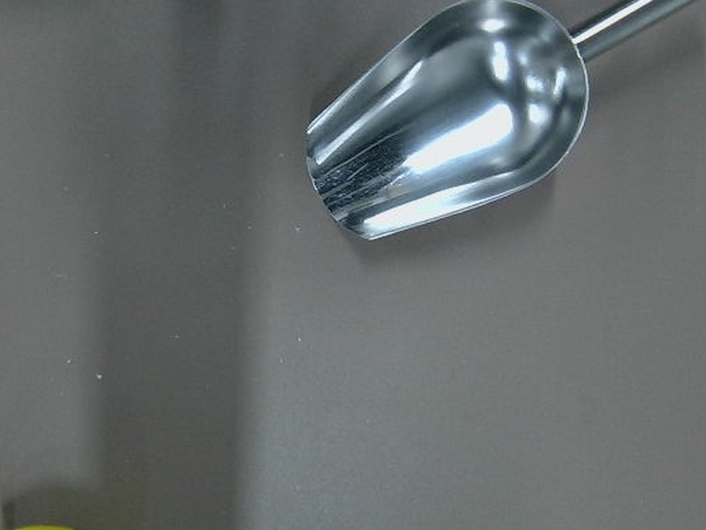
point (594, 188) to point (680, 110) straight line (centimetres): 6.4
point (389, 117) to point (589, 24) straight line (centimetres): 10.9
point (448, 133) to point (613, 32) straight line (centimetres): 9.4
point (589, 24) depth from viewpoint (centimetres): 32.0
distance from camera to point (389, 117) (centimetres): 33.2
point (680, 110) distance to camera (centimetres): 35.8
